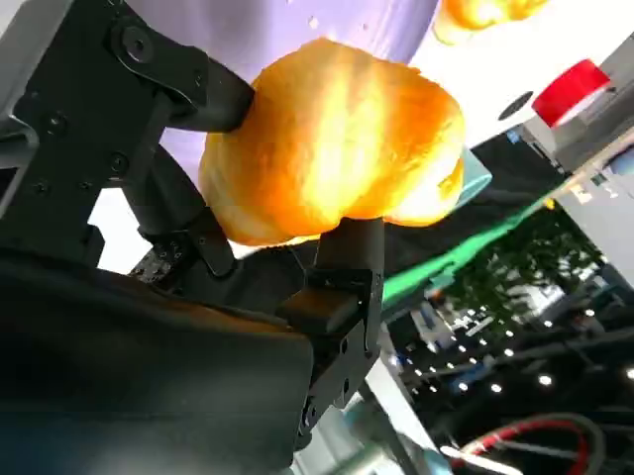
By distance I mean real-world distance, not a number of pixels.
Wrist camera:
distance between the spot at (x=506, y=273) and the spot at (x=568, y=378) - 161.4 centimeters
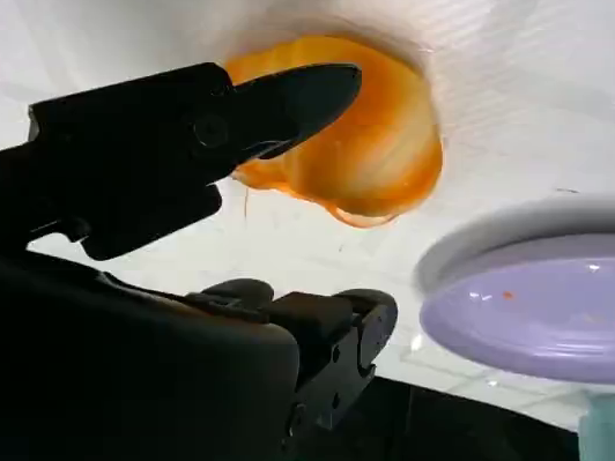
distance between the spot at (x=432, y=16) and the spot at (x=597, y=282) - 19.5 centimeters
